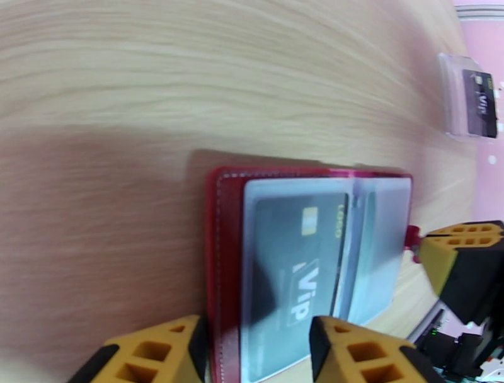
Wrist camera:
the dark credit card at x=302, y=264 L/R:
right
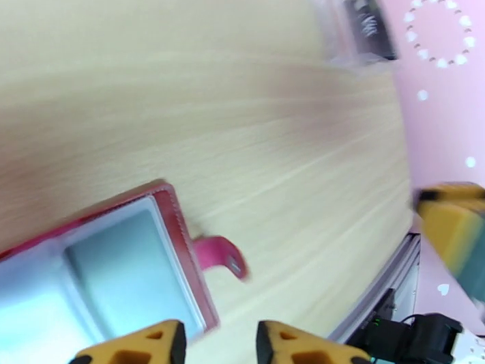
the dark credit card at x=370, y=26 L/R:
right
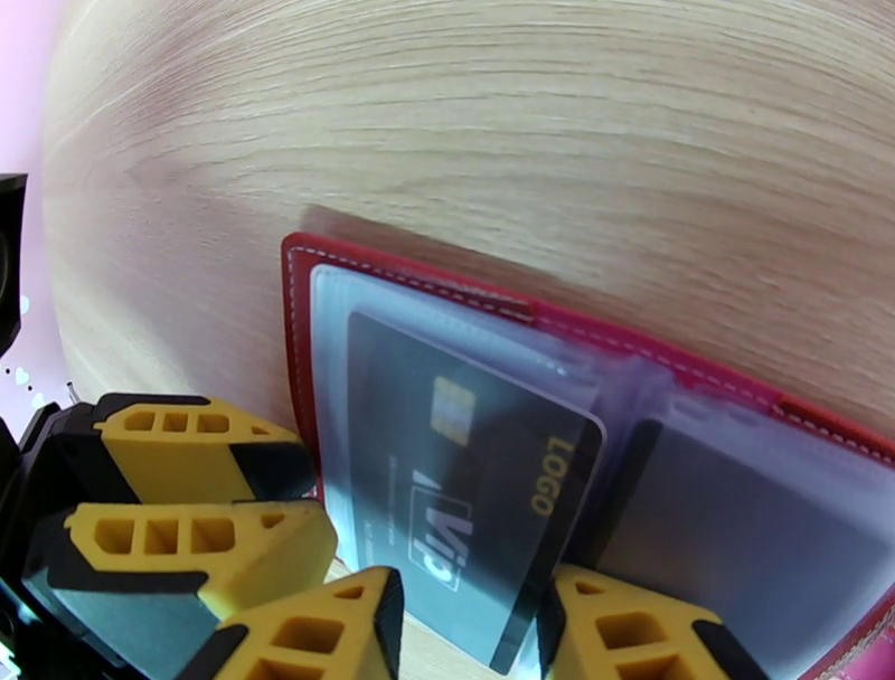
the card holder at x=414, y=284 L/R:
left
